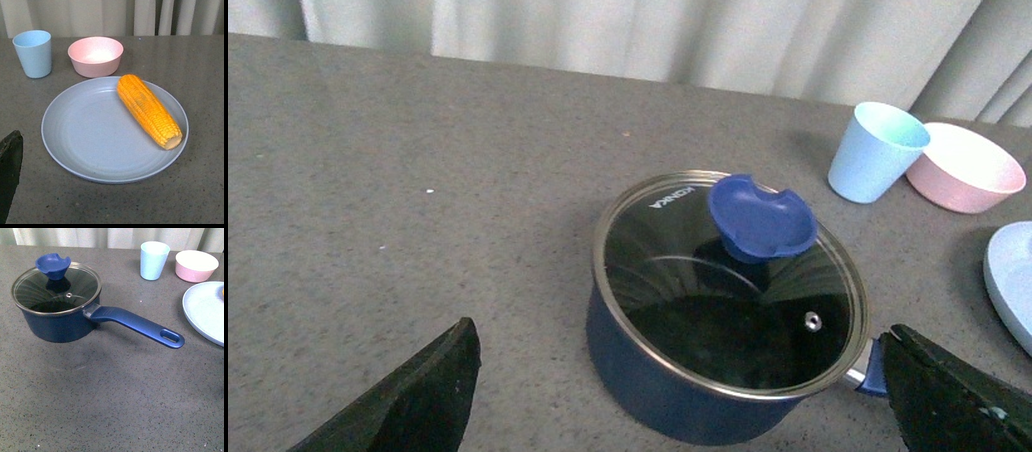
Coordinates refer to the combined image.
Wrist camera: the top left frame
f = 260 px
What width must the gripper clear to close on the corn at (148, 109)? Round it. 5 cm.
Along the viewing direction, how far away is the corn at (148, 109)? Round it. 40 cm.
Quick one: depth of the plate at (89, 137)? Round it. 41 cm.
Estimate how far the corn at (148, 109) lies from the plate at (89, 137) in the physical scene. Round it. 10 cm.
